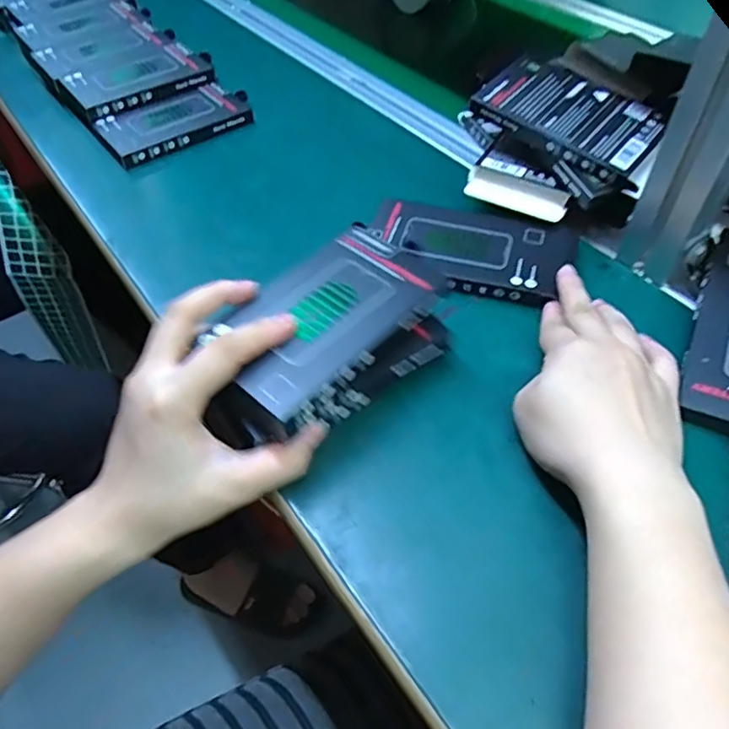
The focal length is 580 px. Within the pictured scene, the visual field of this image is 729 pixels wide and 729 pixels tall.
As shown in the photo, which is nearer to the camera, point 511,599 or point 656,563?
point 656,563

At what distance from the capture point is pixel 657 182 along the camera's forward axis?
37.5 cm

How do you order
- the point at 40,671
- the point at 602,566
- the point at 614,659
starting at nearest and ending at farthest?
1. the point at 614,659
2. the point at 602,566
3. the point at 40,671

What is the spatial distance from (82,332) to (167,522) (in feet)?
2.54

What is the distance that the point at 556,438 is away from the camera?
0.29m

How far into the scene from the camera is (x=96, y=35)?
2.090ft

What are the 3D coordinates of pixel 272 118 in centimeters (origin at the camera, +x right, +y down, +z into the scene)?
(-9.0, -24.0, 56.6)

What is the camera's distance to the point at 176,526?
302mm

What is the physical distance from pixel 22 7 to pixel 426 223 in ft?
2.06

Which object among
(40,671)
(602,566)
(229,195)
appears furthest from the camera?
(40,671)

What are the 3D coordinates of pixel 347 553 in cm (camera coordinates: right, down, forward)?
(-0.9, 9.6, 29.5)

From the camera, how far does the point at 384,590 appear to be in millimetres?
283

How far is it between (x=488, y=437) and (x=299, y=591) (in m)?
0.72

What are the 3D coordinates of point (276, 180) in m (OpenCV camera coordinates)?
(-0.079, -0.165, 0.519)

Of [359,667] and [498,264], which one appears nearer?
[498,264]

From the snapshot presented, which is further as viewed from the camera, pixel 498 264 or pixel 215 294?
pixel 498 264

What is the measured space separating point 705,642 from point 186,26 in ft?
2.36

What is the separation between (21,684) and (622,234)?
1.01 m

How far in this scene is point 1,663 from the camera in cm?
29.8

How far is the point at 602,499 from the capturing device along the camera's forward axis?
0.848 ft

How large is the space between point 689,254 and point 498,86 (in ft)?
0.62

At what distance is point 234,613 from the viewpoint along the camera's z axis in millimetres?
927

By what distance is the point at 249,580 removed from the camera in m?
0.93
